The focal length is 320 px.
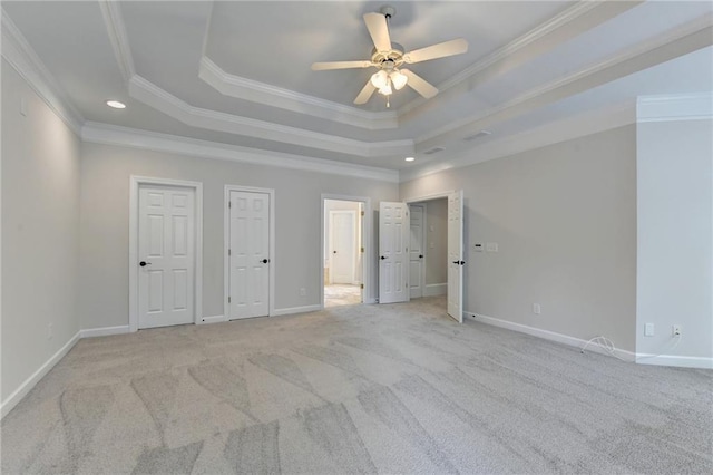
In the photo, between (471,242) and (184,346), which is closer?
(184,346)

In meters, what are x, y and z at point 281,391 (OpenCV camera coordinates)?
(-0.61, 1.26, 2.61)

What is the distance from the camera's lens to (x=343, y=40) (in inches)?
113

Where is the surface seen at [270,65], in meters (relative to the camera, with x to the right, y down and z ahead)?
(-0.89, -1.77, 3.28)

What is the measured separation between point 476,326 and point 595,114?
119 inches

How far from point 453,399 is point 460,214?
3.03 meters

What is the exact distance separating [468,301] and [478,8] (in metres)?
3.95

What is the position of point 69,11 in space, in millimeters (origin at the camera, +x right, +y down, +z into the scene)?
(-1845, -1451, 2053)

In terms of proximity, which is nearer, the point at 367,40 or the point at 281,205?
the point at 367,40

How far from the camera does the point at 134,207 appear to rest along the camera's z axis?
14.0 ft

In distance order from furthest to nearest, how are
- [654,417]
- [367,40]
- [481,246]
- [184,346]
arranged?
[481,246]
[184,346]
[367,40]
[654,417]

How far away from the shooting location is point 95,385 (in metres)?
2.72

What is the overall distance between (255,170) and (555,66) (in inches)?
162

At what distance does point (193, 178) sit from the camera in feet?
15.3

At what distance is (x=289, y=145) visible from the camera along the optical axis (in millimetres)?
4809

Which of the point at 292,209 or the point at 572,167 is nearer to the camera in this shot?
the point at 572,167

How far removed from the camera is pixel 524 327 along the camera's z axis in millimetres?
4309

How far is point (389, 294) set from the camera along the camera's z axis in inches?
247

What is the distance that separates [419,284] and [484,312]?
7.31 feet

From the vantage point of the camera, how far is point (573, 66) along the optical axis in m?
2.92

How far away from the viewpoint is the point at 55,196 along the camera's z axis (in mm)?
3203

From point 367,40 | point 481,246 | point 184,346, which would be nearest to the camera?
point 367,40

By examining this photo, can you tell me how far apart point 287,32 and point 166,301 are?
12.5 feet
